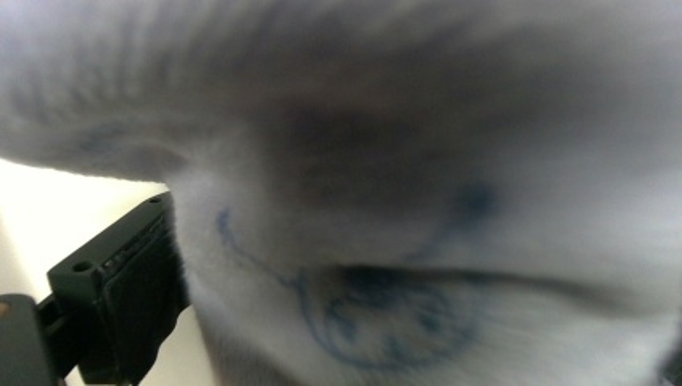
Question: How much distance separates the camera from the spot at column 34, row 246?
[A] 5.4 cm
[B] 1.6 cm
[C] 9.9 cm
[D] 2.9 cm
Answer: C

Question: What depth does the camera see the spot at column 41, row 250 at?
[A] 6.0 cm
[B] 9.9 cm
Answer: B

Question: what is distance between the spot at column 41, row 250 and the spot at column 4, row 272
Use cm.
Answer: 1.0 cm.

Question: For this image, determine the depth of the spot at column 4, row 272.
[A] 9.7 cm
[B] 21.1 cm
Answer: A

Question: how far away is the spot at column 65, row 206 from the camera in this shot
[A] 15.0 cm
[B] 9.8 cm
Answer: B

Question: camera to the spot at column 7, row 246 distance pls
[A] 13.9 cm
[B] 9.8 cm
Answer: B

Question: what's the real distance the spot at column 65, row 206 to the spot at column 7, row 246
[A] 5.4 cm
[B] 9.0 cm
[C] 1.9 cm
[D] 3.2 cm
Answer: C

